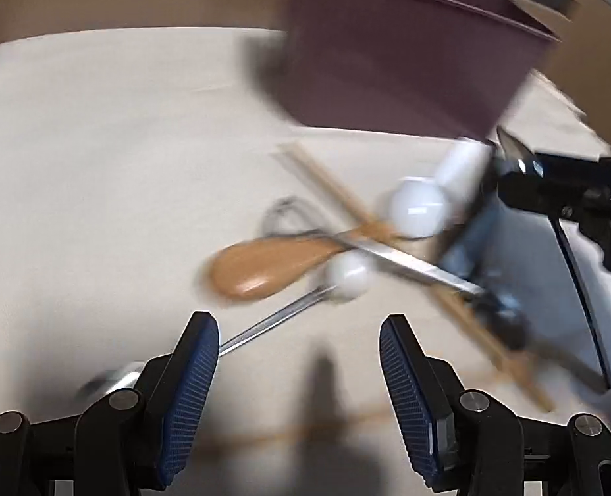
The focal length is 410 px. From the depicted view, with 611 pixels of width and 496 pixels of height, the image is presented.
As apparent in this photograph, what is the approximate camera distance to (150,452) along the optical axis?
67 mm

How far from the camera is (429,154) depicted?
26.5 cm

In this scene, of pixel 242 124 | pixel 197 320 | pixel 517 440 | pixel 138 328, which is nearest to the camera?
pixel 517 440

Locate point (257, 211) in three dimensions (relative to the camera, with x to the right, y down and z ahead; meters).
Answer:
(-0.024, -0.018, 0.204)

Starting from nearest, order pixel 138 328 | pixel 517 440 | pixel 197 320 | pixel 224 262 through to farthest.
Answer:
pixel 517 440 → pixel 197 320 → pixel 138 328 → pixel 224 262

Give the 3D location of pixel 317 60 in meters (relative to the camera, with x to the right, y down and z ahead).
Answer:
(0.007, -0.107, 0.215)

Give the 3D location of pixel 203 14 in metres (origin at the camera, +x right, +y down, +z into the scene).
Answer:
(-0.089, -0.201, 0.303)

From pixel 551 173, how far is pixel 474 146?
0.380 ft

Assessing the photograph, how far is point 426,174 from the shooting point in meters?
0.252

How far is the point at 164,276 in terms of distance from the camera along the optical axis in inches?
6.74

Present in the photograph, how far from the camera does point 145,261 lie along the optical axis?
173 mm

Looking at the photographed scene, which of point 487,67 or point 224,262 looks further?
point 487,67

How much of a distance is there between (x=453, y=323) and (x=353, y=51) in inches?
6.22

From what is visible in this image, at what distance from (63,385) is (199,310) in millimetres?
67

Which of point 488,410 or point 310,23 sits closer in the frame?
point 488,410

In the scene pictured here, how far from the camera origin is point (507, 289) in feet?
0.689

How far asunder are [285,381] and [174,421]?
0.283 ft

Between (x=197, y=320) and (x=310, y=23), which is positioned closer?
(x=197, y=320)

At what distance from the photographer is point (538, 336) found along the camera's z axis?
0.196 metres

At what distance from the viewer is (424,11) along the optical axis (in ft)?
0.631

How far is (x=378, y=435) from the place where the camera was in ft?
0.499

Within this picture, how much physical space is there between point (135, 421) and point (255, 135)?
19.5 centimetres

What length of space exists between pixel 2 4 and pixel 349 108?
0.305 m
